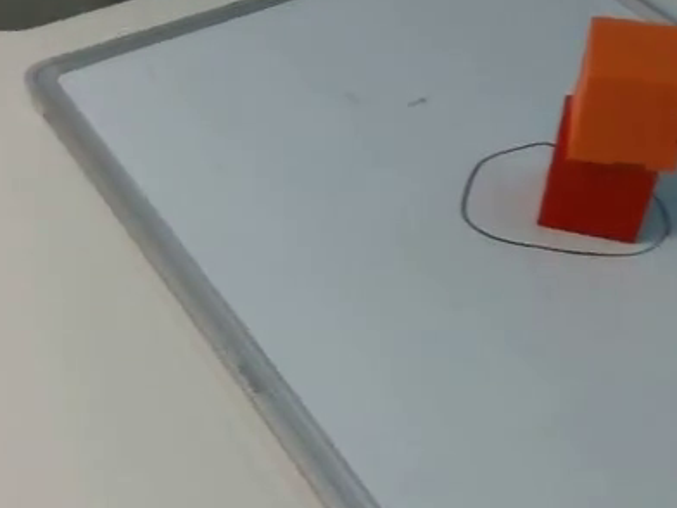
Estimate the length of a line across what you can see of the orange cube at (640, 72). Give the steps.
Actual span ≈ 6.5 cm
Edges: (628, 163), (647, 23)
Apparent span = √((647 − 628)² + (163 − 23)²) = 141 px
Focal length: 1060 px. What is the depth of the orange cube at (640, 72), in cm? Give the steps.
Depth = focal length × actual span ÷ apparent span = 1060 × 6.5 ÷ 141 = 48.9 cm
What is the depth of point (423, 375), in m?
0.504
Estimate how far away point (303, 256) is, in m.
0.560
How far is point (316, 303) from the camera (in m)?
0.537
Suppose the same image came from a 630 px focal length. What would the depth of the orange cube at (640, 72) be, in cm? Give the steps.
Depth = focal length × actual span ÷ apparent span = 630 × 6.5 ÷ 141 = 29.0 cm
